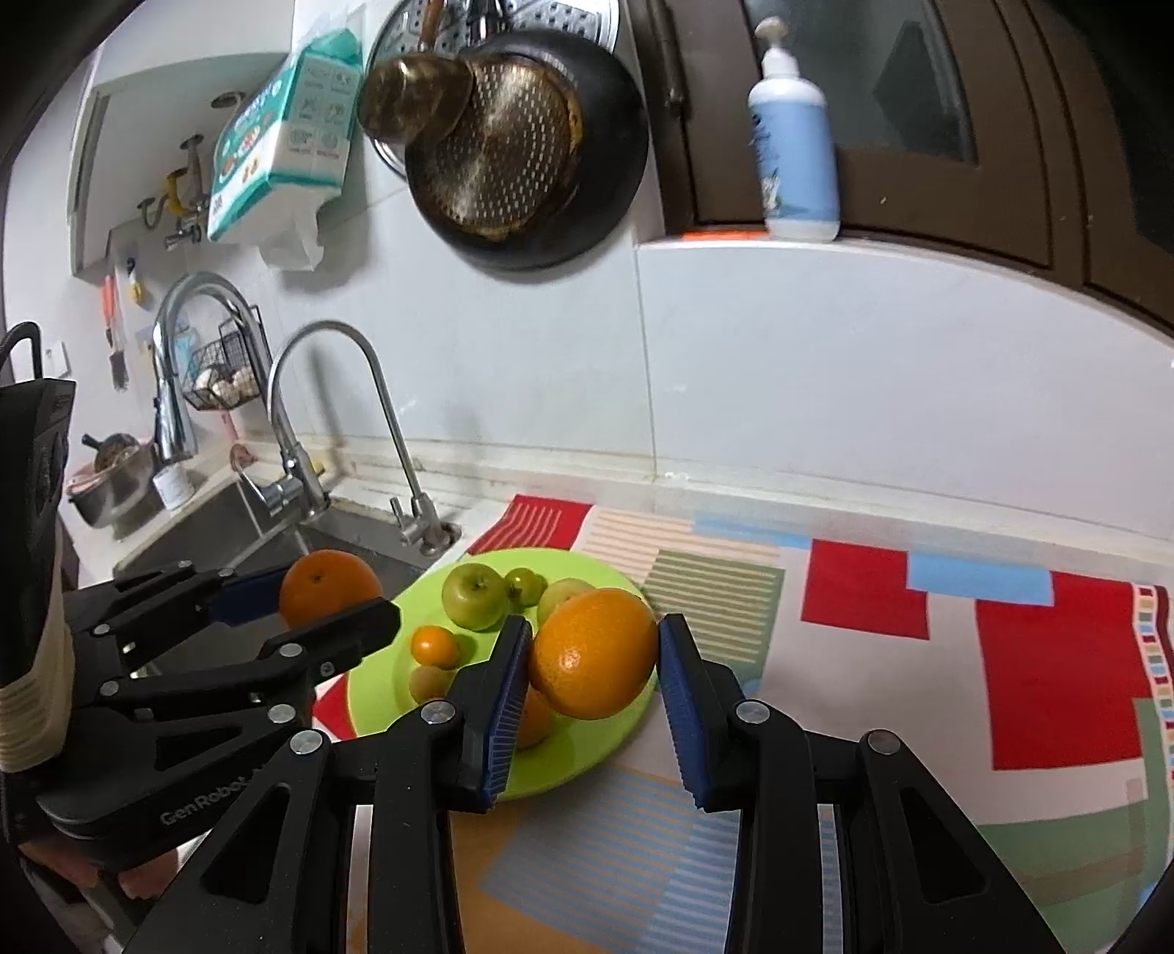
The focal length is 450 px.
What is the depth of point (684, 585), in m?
0.34
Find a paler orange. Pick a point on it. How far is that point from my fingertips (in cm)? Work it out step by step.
Where the fingertips would meet: at (597, 629), depth ≈ 12.9 cm
Paler orange: at (593, 652), depth ≈ 10.4 cm
Ahead = object depth - fingertip depth = 10.4 - 12.9 = -2.5 cm
Right of the fingertips ≈ -0.1 cm
Down from the fingertips ≈ -0.2 cm
Straight-line distance = √(ahead² + right² + down²) = √((-2.5)² + (-0.1)² + (-0.2)²) = 2.5 cm
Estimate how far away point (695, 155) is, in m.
0.29
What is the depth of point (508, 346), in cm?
40.5
